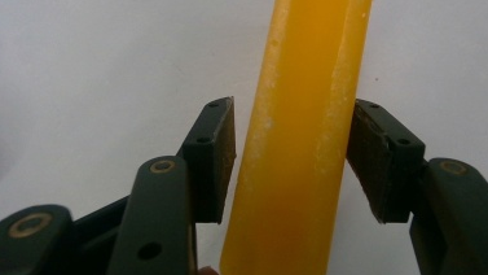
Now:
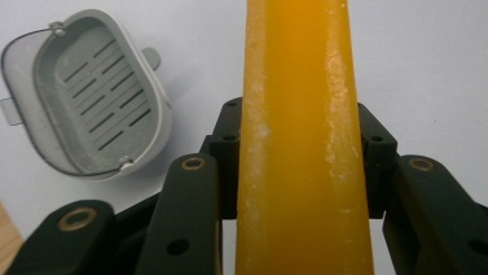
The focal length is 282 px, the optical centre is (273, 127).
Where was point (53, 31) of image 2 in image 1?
out of view
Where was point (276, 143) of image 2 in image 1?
moved
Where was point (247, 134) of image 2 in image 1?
moved
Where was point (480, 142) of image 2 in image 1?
[447, 107]
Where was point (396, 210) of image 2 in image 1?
on the gripper
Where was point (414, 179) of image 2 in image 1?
on the gripper
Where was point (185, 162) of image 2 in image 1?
on the gripper
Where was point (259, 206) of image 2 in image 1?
moved
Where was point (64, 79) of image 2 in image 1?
out of view
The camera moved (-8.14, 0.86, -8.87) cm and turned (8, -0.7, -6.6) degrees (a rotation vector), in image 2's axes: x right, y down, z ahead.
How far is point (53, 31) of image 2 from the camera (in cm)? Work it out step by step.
In image 1: out of view, so can't triangulate
Estimated depth ≈ 20.8 cm
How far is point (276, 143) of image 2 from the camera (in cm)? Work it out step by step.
In image 1: it moved, so can't triangulate
Estimated depth ≈ 7.2 cm
